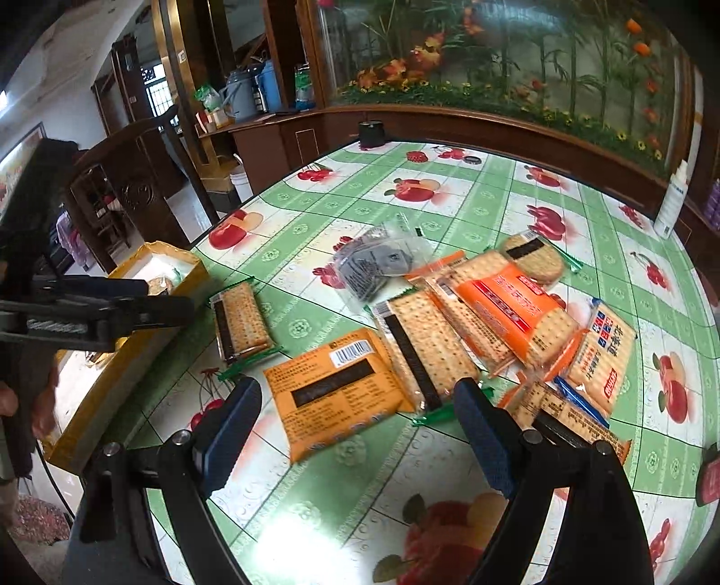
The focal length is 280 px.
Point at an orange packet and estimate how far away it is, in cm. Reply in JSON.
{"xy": [335, 393], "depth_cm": 17.6}
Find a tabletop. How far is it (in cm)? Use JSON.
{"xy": [450, 211], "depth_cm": 33.5}
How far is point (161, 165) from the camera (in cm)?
247.7
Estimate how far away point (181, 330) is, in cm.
25.4
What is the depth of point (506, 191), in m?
0.367
